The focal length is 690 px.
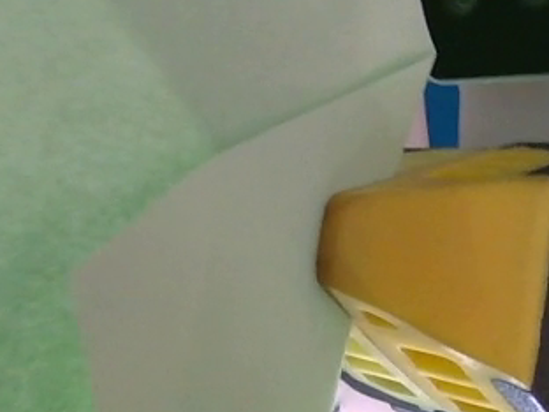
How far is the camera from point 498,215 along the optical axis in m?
0.11

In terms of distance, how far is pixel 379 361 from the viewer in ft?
0.44

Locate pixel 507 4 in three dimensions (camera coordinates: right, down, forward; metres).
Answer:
(0.056, -0.049, 0.176)

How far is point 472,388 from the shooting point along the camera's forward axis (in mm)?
122

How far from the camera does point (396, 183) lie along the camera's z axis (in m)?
0.12

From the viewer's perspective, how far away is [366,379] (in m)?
0.15

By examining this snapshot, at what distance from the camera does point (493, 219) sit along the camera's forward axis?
0.370 feet

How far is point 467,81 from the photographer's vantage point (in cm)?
18.7

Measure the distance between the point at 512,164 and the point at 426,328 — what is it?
0.04 meters

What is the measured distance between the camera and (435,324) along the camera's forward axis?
4.37 inches

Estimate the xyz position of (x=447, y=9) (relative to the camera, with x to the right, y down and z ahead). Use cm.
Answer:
(4.4, -5.0, 18.4)

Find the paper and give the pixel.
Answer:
(99, 157)

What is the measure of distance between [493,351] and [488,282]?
1.1 cm

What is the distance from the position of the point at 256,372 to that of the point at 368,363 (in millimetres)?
43
